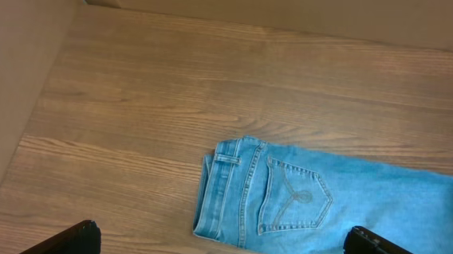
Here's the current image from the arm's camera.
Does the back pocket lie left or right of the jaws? To line up with the back pocket, the gripper must shift right.
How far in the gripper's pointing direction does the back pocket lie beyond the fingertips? The fingertips would come level with the back pocket after a forward move of 33.5 centimetres.
